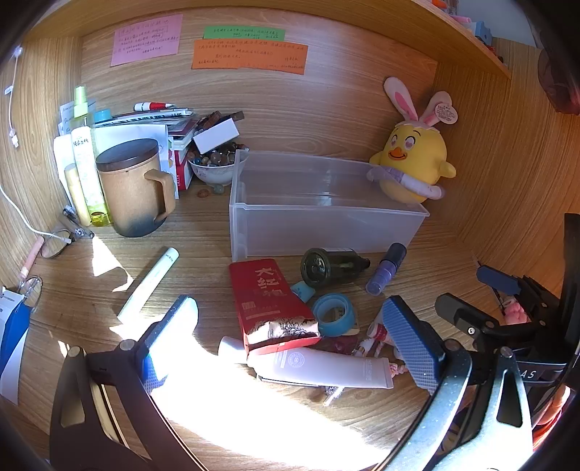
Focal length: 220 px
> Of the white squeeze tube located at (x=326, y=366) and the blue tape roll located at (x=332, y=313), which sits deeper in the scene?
I'd go with the blue tape roll.
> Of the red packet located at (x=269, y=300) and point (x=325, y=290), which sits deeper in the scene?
I'd go with point (x=325, y=290).
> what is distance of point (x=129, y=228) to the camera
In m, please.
Around 0.239 m.
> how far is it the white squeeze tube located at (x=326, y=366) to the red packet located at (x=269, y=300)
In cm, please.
Approximately 7.3 cm.
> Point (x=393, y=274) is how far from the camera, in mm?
Depth: 252 mm.
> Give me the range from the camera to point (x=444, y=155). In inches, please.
Somewhere near 13.4 in.
